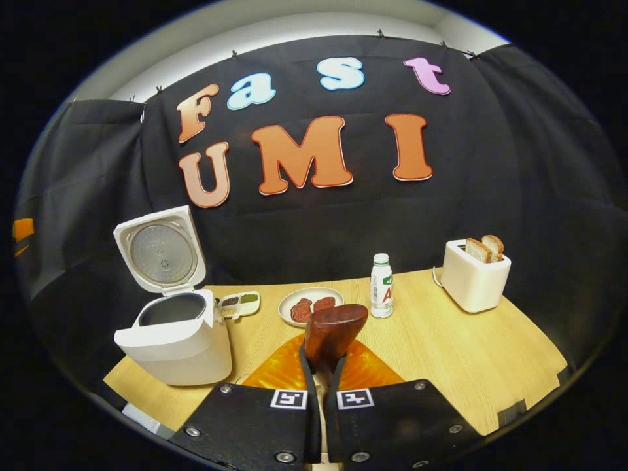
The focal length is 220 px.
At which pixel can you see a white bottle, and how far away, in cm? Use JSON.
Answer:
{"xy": [381, 286], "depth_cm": 47.8}

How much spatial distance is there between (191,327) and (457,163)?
96.3 cm

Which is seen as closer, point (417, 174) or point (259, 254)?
point (417, 174)

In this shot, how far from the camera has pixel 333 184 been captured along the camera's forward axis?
738 mm

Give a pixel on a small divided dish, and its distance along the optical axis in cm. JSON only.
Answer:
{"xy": [239, 303], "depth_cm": 67.3}

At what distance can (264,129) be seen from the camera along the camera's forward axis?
27.66 inches

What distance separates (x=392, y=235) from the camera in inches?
29.89

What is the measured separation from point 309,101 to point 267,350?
0.921m

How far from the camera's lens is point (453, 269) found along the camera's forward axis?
489mm

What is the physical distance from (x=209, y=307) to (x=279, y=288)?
39.7 centimetres

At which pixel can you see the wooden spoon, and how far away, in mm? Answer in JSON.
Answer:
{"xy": [332, 330], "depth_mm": 92}

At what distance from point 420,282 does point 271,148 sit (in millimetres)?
774

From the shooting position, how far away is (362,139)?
2.190 feet

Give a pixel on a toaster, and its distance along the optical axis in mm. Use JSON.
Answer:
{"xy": [475, 275], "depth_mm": 376}

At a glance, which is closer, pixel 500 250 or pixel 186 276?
pixel 500 250

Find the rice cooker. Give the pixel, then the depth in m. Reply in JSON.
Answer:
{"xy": [173, 340], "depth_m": 0.238}

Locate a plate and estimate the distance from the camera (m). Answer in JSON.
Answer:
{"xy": [309, 305], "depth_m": 0.607}

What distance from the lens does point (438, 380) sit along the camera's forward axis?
0.243 m

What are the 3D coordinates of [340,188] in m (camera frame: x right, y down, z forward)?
(0.095, -0.194, 0.737)

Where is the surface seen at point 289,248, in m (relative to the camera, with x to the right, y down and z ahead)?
(-0.099, 0.058, 0.840)

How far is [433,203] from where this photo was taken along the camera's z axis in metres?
0.693

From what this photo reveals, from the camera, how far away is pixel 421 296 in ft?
1.837
